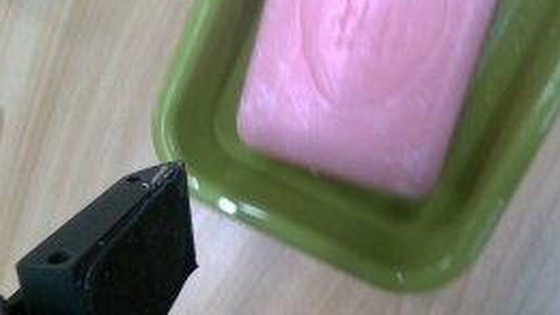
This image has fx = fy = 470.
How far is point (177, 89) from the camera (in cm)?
11.1
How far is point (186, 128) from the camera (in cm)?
11.6
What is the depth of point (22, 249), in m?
0.171
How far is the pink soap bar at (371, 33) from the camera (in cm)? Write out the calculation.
True size: about 4.7 cm
Endpoints: (266, 6), (475, 60)
Apparent size = sqrt((475 - 266)^2 + (60 - 6)^2) = 216 px
Depth = focal length * true size / apparent size = 470 * 4.7 / 216 = 10.2 cm
